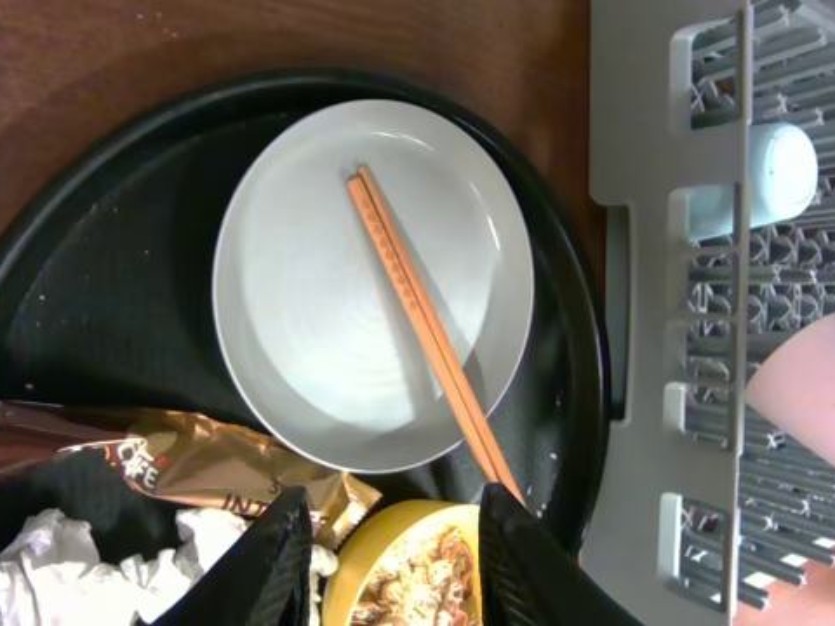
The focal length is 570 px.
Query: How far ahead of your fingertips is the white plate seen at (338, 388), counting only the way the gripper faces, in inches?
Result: about 6.9 in
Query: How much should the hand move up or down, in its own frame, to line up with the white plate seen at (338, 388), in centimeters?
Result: down 9.0 cm
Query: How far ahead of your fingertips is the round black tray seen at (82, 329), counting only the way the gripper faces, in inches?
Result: about 5.2 in
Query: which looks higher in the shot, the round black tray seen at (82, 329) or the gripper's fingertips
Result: the round black tray seen at (82, 329)
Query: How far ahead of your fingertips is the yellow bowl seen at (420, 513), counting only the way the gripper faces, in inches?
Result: about 5.3 in
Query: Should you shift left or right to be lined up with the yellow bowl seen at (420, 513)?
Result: right
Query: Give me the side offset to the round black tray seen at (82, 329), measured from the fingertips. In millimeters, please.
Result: left 129 mm
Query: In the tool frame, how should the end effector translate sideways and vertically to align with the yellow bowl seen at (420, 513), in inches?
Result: right 0.4 in, down 5.4 in
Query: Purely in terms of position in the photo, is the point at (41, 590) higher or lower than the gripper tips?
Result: lower
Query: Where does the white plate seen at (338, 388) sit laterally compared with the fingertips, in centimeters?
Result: left 3.1 cm
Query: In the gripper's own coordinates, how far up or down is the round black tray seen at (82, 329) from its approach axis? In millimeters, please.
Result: down 35 mm
